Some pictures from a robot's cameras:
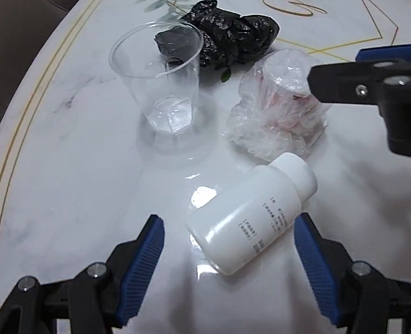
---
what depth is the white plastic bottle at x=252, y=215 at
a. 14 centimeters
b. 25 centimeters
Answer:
a
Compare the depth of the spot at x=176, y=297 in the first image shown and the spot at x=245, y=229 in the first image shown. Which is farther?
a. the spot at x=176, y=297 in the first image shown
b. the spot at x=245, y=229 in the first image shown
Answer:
a
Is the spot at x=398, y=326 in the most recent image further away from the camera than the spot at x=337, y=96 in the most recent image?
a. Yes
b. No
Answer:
a
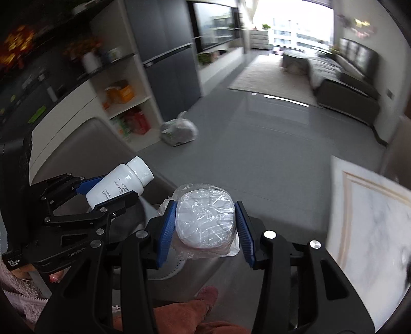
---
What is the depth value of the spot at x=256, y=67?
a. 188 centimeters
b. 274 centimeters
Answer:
b
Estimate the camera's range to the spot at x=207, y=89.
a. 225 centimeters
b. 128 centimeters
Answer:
a
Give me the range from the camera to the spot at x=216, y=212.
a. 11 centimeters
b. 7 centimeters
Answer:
a
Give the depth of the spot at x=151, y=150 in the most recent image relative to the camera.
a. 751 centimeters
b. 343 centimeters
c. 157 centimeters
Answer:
c
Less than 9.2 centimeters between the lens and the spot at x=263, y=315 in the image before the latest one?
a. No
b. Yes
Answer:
a
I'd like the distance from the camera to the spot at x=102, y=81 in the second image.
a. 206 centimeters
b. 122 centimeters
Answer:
b
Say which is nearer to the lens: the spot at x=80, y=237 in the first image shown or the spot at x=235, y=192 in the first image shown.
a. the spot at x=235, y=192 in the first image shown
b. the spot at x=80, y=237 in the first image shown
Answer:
a
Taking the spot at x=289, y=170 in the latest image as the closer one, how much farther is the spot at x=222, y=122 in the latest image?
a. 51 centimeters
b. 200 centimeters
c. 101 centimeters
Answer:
a
